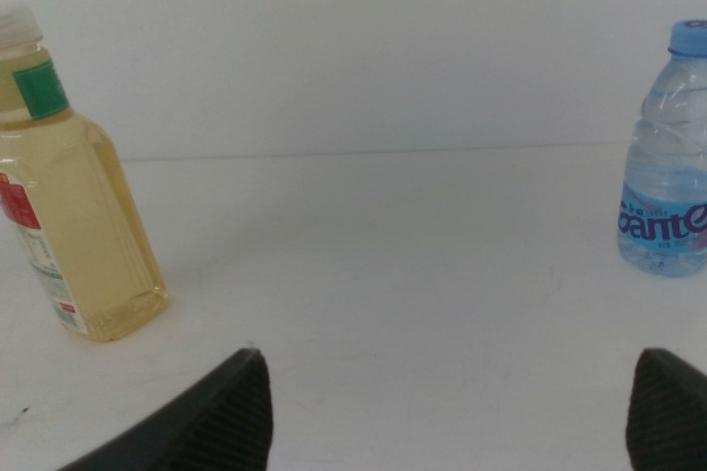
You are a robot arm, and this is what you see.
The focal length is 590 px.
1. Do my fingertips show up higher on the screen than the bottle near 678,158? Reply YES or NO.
NO
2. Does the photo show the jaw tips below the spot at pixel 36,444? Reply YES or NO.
NO
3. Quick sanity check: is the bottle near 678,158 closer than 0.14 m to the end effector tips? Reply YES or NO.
NO
